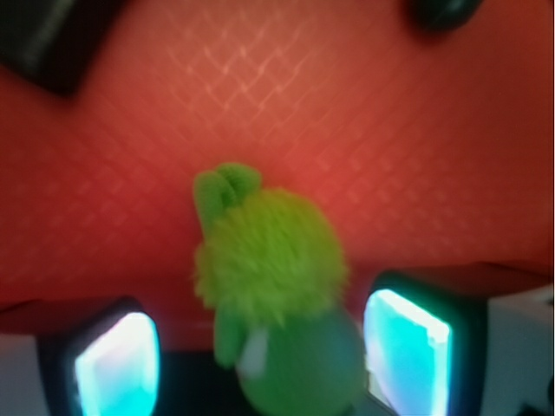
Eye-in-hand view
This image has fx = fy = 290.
The camera is separated from the spot at pixel (61, 159) by 9 cm.
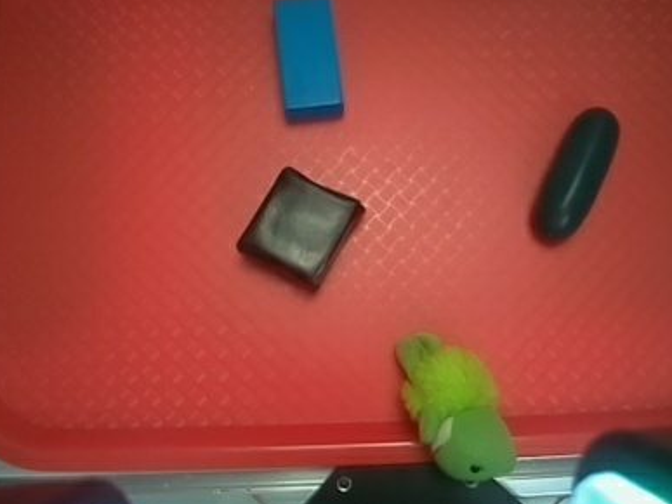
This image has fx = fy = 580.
The camera is separated from the spot at pixel (652, 200) by 29 cm.
